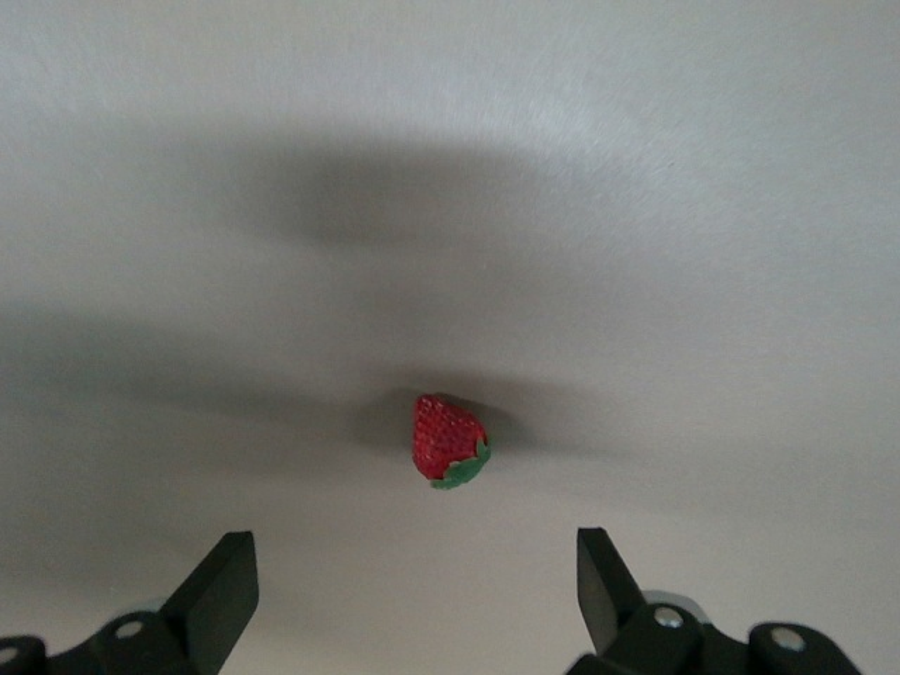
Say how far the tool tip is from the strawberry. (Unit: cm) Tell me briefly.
Around 5.2 cm, I'd say.
